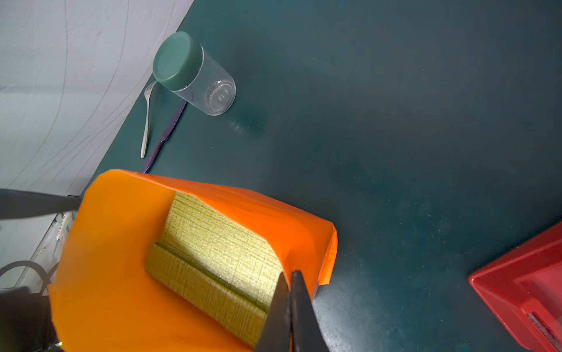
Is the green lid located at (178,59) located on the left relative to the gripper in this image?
yes
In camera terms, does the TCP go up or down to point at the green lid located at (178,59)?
up
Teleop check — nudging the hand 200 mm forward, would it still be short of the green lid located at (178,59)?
yes
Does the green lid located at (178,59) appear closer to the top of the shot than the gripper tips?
yes
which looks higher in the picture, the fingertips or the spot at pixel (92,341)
the fingertips
